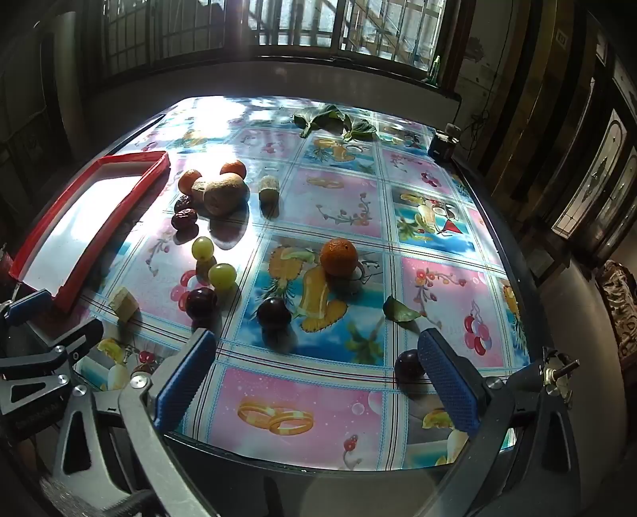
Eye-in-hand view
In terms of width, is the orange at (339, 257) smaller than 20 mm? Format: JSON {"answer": false}
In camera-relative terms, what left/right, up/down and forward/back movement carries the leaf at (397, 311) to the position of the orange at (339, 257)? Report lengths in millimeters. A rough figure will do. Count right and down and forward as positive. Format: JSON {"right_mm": -55, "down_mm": -51, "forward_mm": 2}
